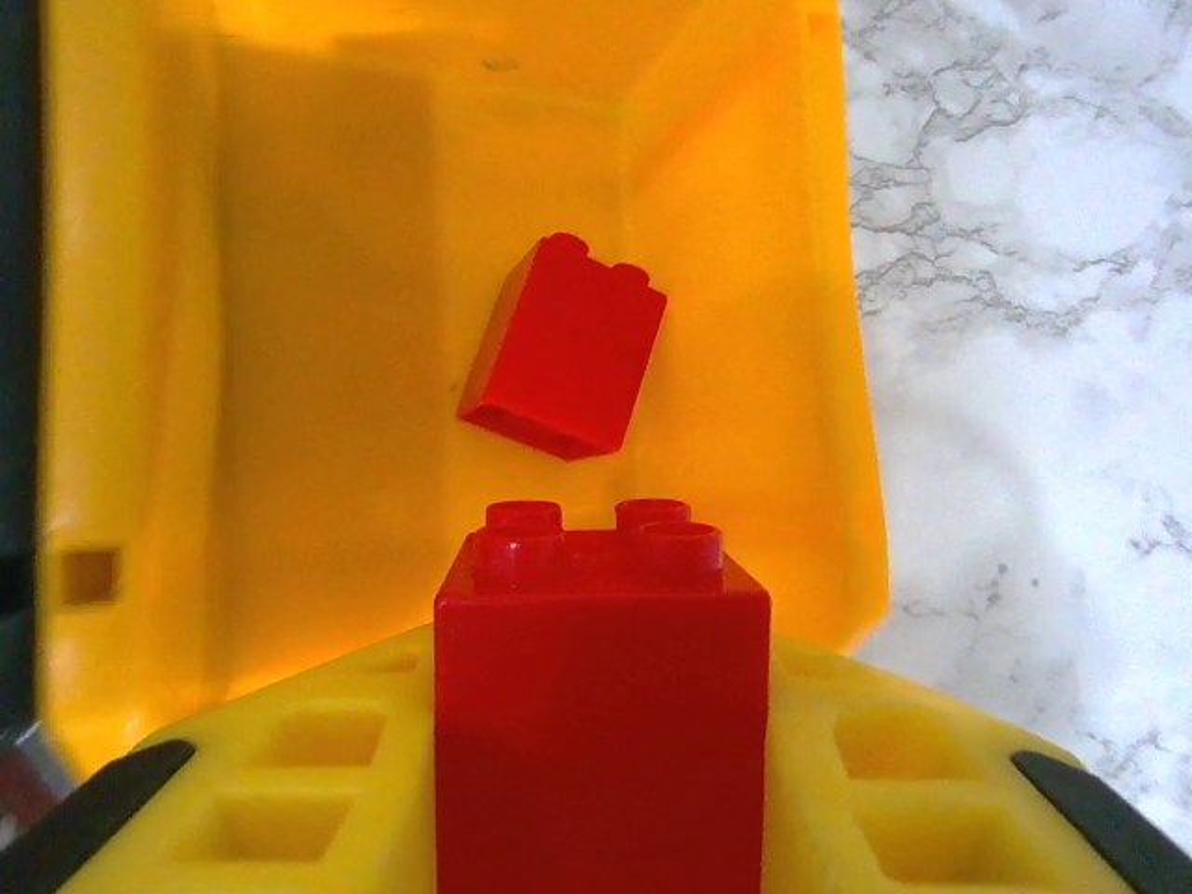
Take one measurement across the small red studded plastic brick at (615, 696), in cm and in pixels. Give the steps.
Actual span ≈ 2.9 cm
Opposite edges: (436, 696), (766, 696)
Span in pixels = 766 − 436 = 330 px
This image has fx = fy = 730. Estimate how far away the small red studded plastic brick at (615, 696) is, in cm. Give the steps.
Depth = focal length × actual span ÷ span in pixels = 730 × 2.9 ÷ 330 = 6.4 cm
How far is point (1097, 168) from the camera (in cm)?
27.1
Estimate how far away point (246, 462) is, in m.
0.158
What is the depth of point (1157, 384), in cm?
27.4
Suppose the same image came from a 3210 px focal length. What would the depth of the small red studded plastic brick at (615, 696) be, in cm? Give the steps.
Depth = focal length × actual span ÷ span in pixels = 3210 × 2.9 ÷ 330 = 28.2 cm
